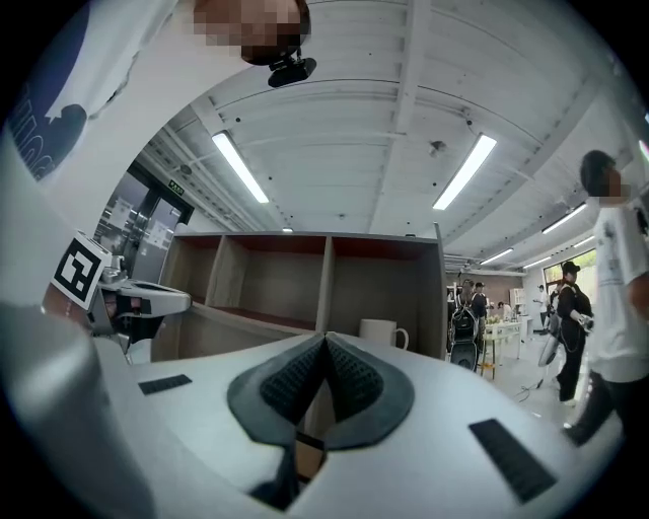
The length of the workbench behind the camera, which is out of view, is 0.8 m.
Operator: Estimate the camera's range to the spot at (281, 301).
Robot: The spot at (281, 301) sits about 1.5 ft away.
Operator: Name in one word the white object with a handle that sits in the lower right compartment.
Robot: Mug
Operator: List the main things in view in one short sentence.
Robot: In view are a shelf unit, a white mug, a black-and-white square marker, ceiling lights, several people and the gripper.
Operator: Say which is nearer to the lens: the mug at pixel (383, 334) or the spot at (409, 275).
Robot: The mug at pixel (383, 334) is nearer.
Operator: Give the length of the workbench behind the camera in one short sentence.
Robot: The workbench behind the camera is 0.8 m long.
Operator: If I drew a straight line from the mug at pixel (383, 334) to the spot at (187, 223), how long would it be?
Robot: They're about 13.2 ft apart.
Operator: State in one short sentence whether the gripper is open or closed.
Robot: The gripper is closed, with its finger tips meeting.
